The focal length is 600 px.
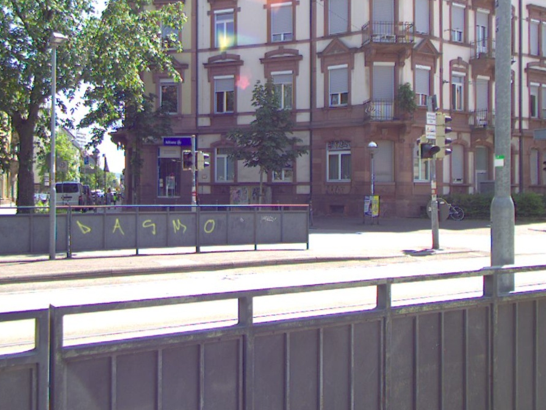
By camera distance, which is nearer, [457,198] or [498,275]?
[498,275]

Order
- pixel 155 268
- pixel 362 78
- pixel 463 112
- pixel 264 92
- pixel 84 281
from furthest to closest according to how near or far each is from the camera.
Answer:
1. pixel 463 112
2. pixel 362 78
3. pixel 264 92
4. pixel 155 268
5. pixel 84 281

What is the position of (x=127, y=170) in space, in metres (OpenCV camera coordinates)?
(-8.69, -1.93, 35.10)

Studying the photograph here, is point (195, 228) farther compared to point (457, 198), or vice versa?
point (457, 198)

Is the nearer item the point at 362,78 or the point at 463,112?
the point at 362,78

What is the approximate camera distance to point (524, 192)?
31.1m

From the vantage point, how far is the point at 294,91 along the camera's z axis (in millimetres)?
32332

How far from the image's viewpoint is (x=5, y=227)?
35.1 ft

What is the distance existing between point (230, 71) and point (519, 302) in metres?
27.0

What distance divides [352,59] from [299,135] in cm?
464

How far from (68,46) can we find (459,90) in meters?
23.1

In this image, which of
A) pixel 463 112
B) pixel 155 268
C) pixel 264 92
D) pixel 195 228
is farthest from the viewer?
pixel 463 112

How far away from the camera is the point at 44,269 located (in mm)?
9303

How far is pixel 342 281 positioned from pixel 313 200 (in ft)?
73.4

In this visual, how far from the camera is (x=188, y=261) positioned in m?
10.8

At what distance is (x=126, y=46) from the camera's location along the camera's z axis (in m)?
16.3

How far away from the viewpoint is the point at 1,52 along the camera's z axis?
18.4 meters

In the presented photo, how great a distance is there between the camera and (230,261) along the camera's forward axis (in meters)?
11.3

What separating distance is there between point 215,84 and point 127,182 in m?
7.72

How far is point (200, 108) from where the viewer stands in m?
33.8

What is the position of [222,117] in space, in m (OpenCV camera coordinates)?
(-2.90, -4.75, 33.44)

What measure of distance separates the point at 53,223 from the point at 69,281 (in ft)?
8.44

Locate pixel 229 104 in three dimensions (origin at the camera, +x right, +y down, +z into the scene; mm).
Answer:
(-2887, -6265, 38632)
